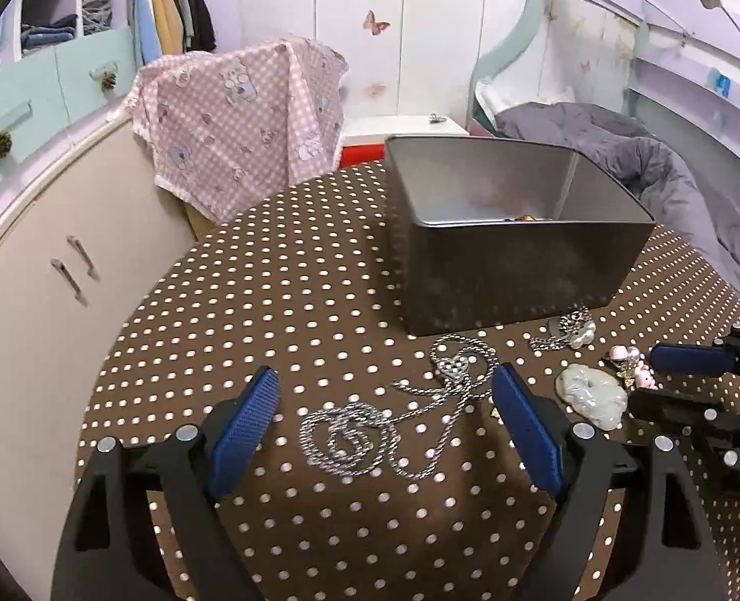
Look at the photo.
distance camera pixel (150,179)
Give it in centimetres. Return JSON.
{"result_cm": 68.3}
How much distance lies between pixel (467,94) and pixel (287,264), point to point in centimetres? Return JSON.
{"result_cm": 159.4}
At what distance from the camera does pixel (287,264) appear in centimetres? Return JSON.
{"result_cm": 19.6}
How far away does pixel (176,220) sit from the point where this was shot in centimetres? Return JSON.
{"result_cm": 85.0}
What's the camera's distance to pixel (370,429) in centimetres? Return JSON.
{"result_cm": 12.7}
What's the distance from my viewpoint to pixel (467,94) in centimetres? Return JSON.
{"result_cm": 129.5}
